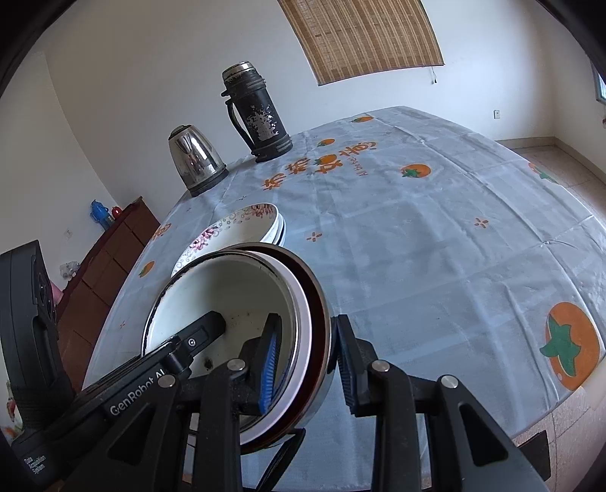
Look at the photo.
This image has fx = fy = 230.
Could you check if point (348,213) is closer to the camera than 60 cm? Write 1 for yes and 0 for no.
1
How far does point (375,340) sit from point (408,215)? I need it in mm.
171 mm
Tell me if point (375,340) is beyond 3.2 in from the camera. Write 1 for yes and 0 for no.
1
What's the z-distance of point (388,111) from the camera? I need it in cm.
69.9 cm
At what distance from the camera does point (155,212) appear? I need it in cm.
224.6 cm
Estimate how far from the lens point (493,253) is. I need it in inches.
7.4 in
